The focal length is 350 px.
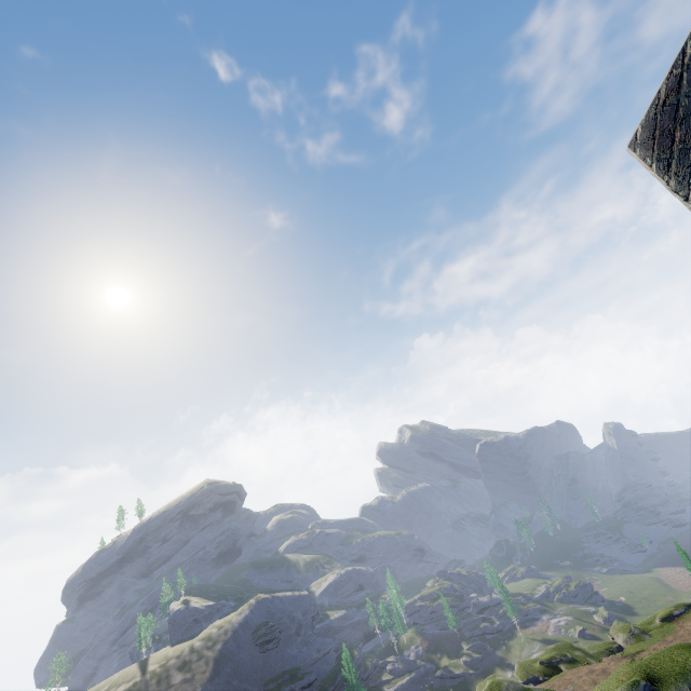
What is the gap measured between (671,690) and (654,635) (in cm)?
3488

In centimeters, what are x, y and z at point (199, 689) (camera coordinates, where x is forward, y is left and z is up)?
(7462, 3160, -7428)

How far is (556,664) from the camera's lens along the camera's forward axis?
147 ft

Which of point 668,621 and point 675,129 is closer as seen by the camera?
point 675,129

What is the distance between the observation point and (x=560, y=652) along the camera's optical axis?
46.2 m

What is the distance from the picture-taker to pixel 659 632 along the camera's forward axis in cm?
4775

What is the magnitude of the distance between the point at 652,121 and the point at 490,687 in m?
43.8

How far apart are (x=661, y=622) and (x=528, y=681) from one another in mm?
22649

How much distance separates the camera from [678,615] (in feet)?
163

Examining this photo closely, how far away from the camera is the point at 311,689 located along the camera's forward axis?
259 ft

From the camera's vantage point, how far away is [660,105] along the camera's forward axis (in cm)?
347

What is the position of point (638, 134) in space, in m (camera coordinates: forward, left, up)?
(3.65, -3.10, 2.23)

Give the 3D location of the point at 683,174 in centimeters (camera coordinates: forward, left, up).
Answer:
(338, -331, 168)

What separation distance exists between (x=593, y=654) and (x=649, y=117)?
223ft

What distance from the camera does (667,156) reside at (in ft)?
11.4

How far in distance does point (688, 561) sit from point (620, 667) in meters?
78.4

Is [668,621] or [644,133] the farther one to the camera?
[668,621]

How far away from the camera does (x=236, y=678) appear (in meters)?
79.5

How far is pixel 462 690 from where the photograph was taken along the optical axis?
7906cm

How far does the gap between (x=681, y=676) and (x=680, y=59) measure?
38.6 metres

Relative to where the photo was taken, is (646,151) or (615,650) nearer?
(646,151)
